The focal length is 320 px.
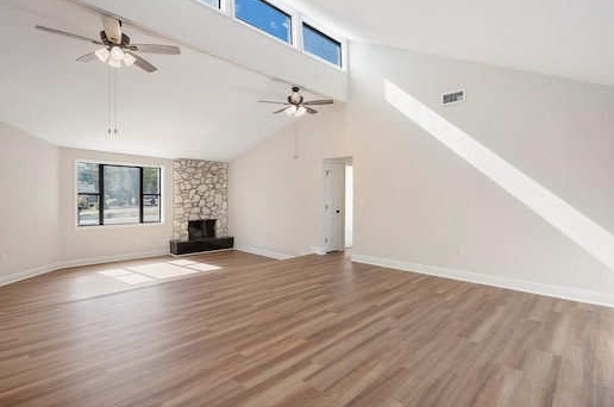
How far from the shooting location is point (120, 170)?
25.9 ft

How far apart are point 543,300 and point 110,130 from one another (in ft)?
25.4

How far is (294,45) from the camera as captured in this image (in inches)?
216

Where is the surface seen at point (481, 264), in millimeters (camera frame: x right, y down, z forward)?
(2689, 939, 5086)

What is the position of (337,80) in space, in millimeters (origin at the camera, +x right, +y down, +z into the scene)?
(590, -2458, 6286)

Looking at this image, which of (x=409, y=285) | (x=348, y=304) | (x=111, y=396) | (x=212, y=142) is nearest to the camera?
(x=111, y=396)

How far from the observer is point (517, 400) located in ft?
7.40

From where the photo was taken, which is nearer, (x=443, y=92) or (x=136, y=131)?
(x=443, y=92)

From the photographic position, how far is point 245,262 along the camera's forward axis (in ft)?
25.5

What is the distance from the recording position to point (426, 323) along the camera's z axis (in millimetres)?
3522

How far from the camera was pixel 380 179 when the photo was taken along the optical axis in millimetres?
6160

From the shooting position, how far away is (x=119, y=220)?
25.9 ft

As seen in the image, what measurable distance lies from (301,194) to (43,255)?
18.2 ft

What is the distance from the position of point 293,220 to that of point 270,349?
16.6 ft

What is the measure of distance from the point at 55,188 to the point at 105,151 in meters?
1.31

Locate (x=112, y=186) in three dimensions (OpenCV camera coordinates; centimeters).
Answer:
(-487, -44, 775)

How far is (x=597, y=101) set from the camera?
4.15m

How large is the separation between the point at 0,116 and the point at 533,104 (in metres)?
8.30

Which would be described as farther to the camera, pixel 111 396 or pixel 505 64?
pixel 505 64

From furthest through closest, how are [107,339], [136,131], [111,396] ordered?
[136,131] > [107,339] > [111,396]

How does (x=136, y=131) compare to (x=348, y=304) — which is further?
(x=136, y=131)

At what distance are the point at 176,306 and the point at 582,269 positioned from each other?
5.20 meters

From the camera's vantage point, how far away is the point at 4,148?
5.28 meters
